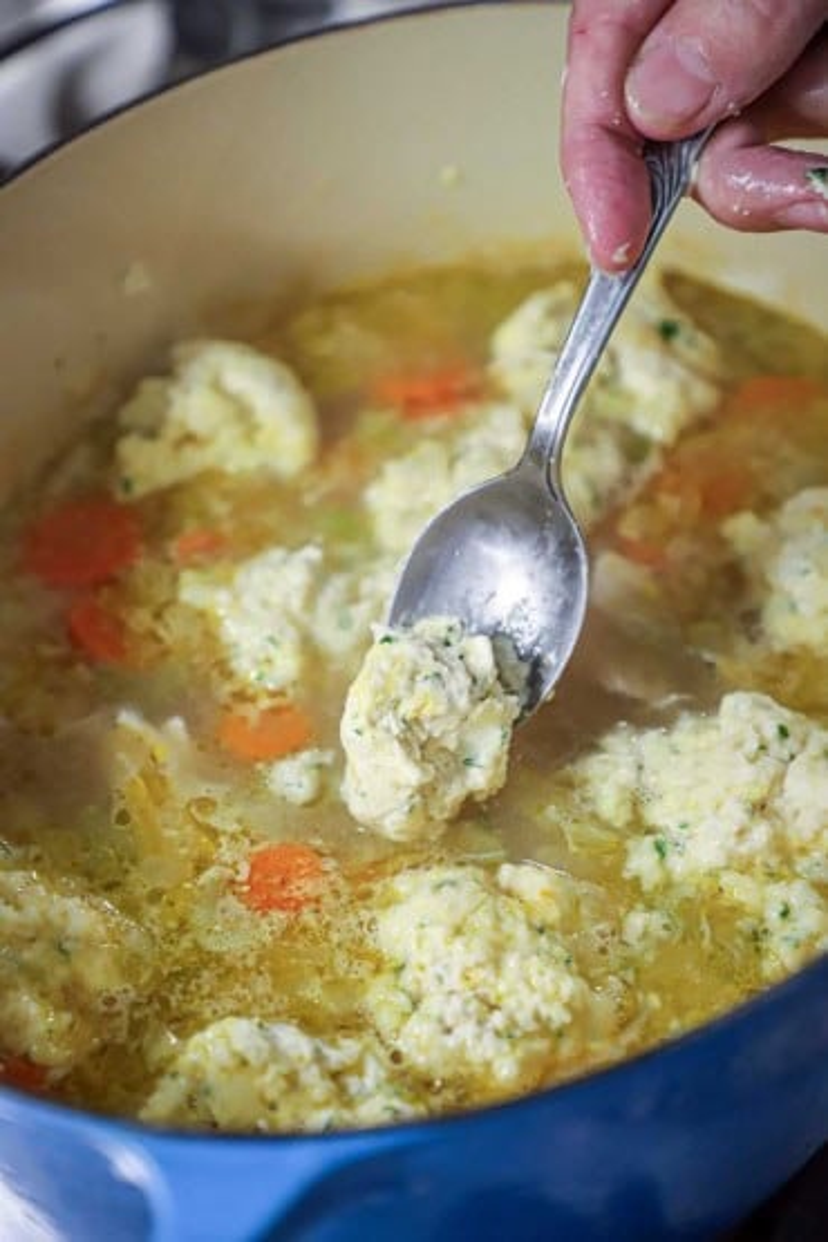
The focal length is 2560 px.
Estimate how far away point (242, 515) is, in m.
0.48
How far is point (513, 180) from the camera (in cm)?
51.8
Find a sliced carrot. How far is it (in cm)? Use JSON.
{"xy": [81, 542], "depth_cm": 47.2}
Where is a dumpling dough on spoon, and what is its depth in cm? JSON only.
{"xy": [426, 728], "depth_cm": 40.9}
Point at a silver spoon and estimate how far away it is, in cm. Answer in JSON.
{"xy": [529, 506], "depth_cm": 43.9}
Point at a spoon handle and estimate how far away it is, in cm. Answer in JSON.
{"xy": [607, 312], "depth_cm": 42.6}
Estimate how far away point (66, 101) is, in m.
0.51
